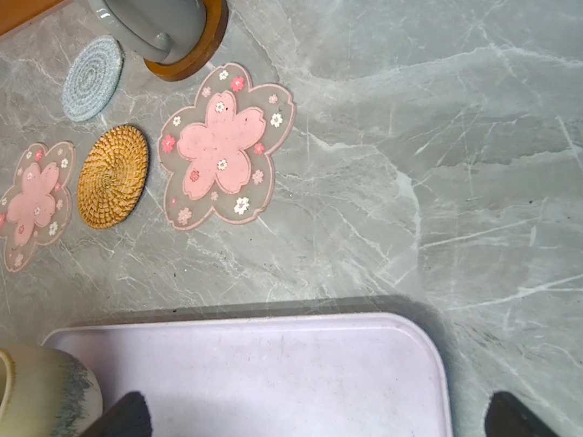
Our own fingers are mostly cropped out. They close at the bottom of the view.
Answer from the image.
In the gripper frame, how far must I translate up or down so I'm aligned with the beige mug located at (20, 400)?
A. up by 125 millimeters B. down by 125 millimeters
B
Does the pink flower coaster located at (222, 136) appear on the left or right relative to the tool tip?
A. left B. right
A
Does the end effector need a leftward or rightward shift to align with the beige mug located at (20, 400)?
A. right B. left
B
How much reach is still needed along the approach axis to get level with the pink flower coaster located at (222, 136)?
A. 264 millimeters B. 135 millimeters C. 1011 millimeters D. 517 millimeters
A
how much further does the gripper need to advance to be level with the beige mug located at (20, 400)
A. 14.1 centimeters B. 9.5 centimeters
B
